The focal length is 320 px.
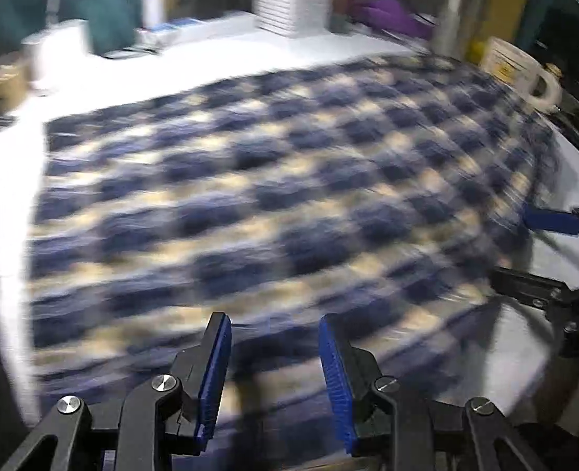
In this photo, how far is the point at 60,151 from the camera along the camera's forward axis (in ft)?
0.652

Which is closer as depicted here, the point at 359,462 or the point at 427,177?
the point at 359,462

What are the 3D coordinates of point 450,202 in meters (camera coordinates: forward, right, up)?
(0.213, 0.116, 0.025)

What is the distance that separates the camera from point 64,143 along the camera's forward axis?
0.202 m

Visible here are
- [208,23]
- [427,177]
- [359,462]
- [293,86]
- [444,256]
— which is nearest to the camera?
[359,462]

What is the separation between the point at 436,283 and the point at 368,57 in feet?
0.811

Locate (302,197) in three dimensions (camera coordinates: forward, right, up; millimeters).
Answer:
(197, 8, 23)

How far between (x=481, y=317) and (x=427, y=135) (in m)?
0.159

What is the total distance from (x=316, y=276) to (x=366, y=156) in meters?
0.110

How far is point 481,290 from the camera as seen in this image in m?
0.177

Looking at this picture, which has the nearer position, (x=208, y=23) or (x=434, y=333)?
(x=434, y=333)

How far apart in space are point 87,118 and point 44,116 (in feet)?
0.322

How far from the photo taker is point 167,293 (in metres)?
0.147

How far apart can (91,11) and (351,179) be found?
0.402m

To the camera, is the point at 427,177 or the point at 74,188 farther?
the point at 427,177

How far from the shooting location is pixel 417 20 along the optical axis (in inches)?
17.56

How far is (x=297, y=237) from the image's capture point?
0.179 m

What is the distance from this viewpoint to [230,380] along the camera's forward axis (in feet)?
0.407

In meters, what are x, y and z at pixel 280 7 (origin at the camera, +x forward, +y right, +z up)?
(0.400, -0.010, 0.341)

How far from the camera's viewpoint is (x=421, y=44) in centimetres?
46.8

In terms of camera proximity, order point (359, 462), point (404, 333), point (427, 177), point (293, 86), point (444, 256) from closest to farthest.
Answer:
point (359, 462) → point (404, 333) → point (444, 256) → point (427, 177) → point (293, 86)

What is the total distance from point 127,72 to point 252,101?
19.1 centimetres

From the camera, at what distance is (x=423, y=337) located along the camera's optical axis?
0.496ft
